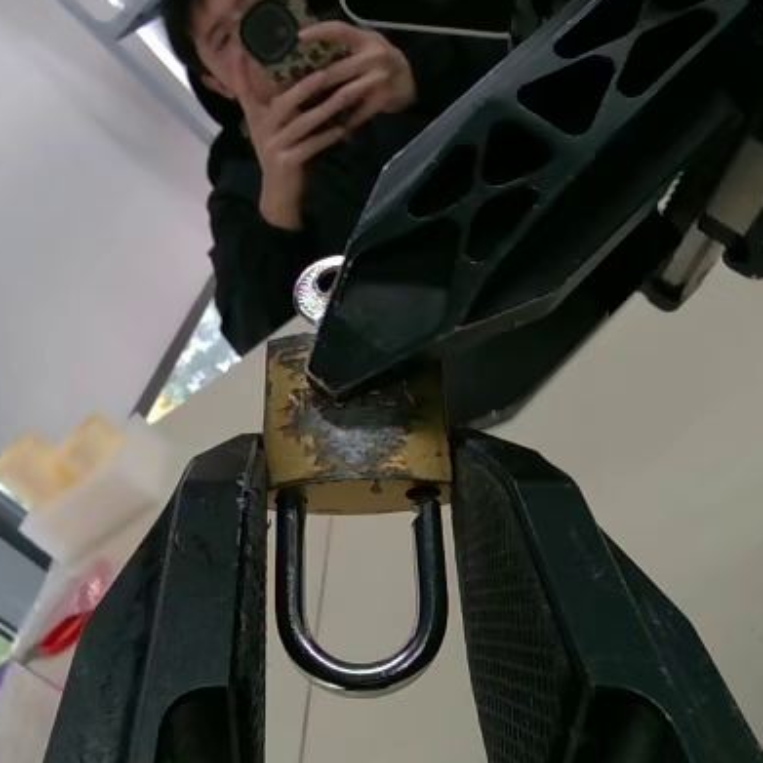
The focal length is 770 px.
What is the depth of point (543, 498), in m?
0.076
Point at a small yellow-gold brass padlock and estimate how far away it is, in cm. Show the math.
Position in the image: (358, 451)
Edge pixels: (264, 424), (445, 424)
Size in pixels = 445 - 264 = 181 px
Physical size ≈ 2.3 cm
Distance from the camera = focal length * physical size / size in pixels = 770 * 2.3 / 181 = 9.8 cm
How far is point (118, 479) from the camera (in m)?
0.619
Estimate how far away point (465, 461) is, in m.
0.092
